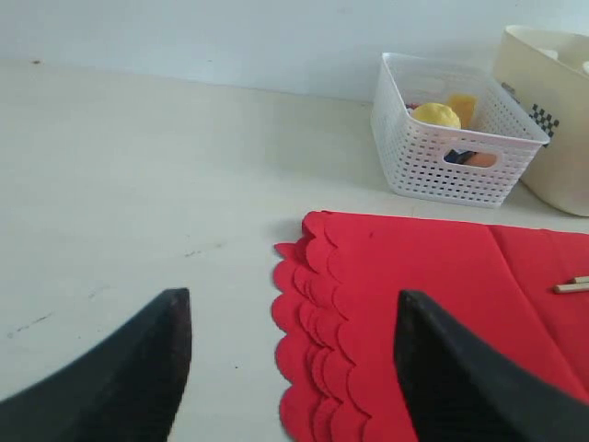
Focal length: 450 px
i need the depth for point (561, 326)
36.2 cm
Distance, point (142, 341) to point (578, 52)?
72.5 cm
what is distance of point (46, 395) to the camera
7.0 cm
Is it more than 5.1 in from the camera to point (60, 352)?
yes
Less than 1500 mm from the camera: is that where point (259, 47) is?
yes
